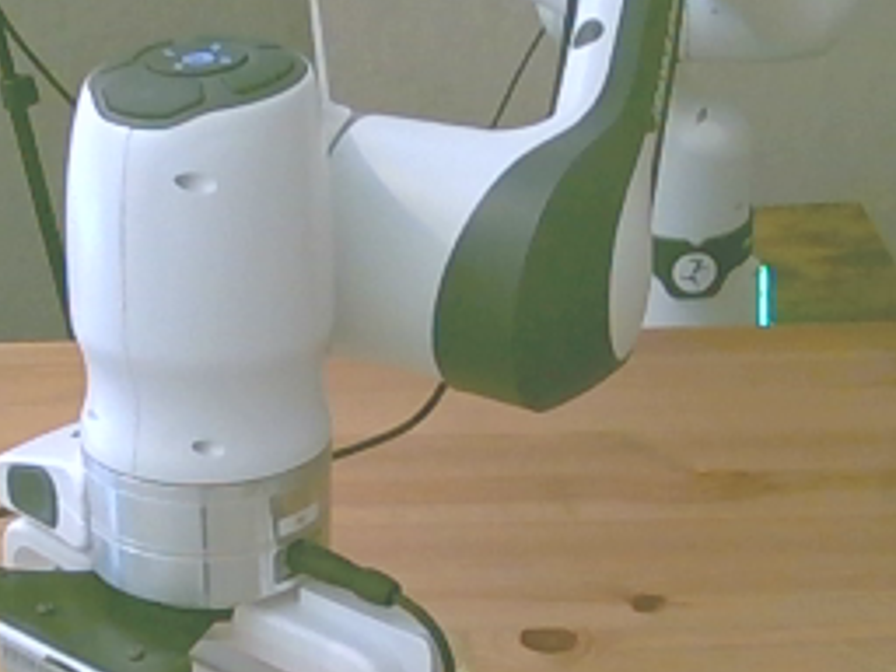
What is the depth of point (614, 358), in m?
0.494
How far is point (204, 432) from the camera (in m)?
0.442
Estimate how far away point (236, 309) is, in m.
0.425
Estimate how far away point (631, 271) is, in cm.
48.1
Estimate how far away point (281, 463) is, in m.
0.457
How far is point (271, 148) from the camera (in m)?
0.416
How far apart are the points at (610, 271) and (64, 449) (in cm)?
20.8
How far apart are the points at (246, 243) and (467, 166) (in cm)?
9.6
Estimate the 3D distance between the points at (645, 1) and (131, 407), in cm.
25.2
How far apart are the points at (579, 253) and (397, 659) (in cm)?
15.0
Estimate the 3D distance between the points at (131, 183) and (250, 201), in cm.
3.5
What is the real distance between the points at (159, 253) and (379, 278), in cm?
9.1
